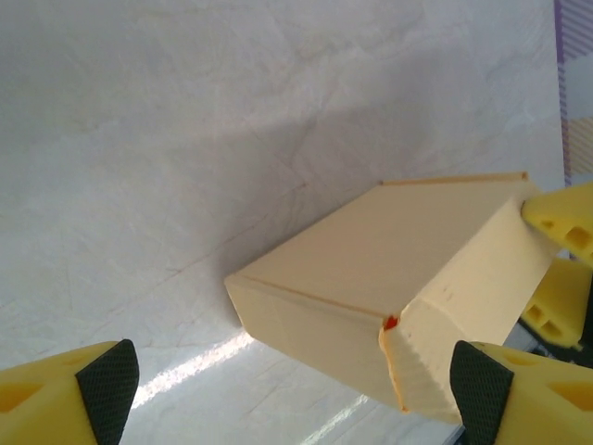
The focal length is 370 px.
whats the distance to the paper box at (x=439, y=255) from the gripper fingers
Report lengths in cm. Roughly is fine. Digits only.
8
